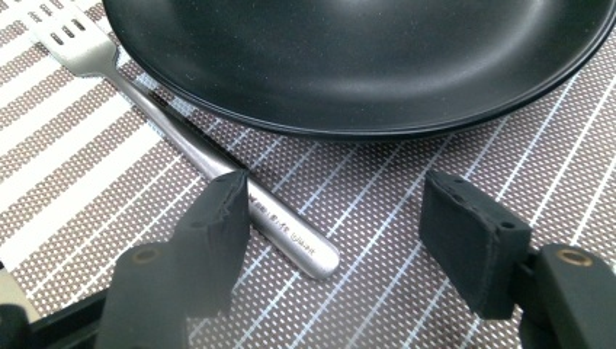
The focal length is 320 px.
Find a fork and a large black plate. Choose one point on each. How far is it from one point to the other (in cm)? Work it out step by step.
Fork: at (82, 47), depth ≈ 14.8 cm
Large black plate: at (340, 69), depth ≈ 12.4 cm
Gap in the image plane ≈ 12.1 cm
Depth gap = 14.8 - 12.4 = 2.4 cm
Straight-line distance = √(gap in the image plane² + depth gap²) = √(12.1² + 2.4²) = 12.3 cm
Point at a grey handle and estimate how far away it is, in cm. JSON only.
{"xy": [285, 229], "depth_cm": 10.5}
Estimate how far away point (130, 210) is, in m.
0.116
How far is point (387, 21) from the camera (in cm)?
13.5
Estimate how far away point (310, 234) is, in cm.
10.5
